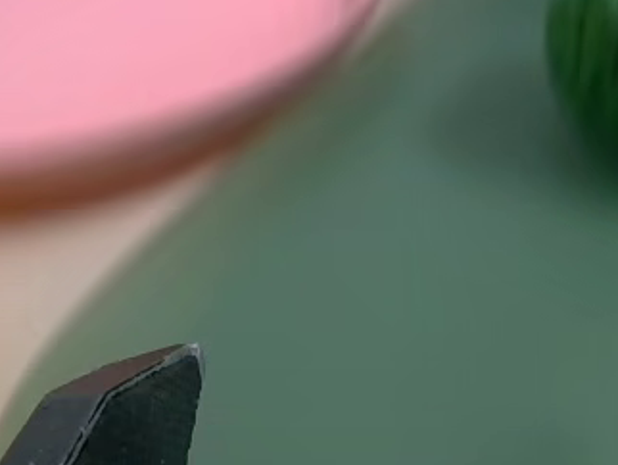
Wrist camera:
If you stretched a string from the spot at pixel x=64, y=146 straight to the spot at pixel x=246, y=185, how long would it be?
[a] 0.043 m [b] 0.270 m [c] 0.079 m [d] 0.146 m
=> a
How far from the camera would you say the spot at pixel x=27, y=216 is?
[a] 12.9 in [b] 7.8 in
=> b
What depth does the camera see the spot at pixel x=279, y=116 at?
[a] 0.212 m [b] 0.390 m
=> a
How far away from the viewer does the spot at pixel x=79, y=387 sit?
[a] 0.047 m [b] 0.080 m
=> b
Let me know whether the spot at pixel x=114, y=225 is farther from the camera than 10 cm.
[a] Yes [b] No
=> a
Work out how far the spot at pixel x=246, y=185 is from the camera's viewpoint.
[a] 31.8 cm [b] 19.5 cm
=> b
